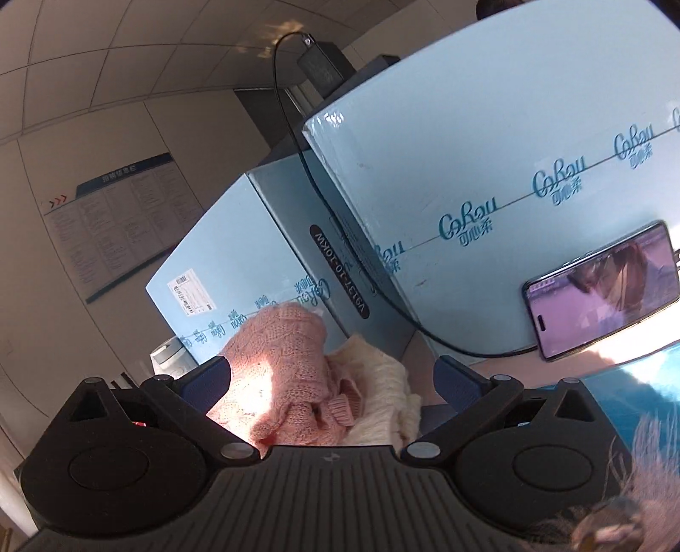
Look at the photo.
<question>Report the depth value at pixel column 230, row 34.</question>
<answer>Depth: 197 cm.</answer>
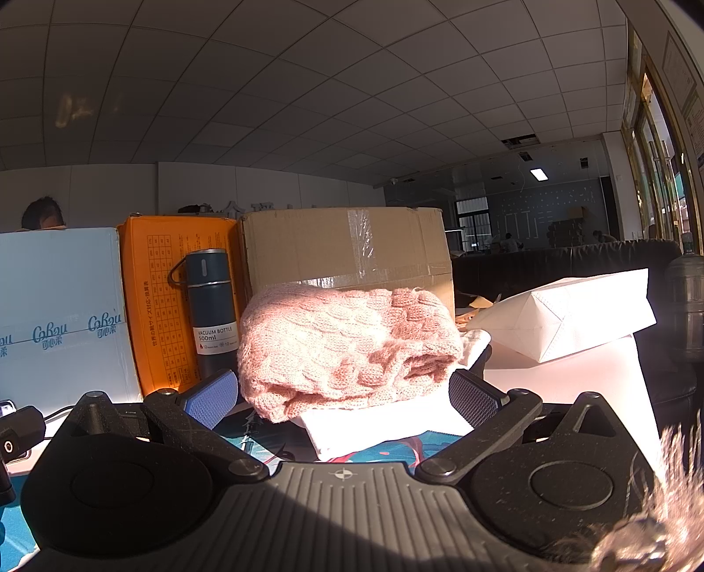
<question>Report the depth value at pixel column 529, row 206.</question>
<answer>Depth: 600 cm.</answer>
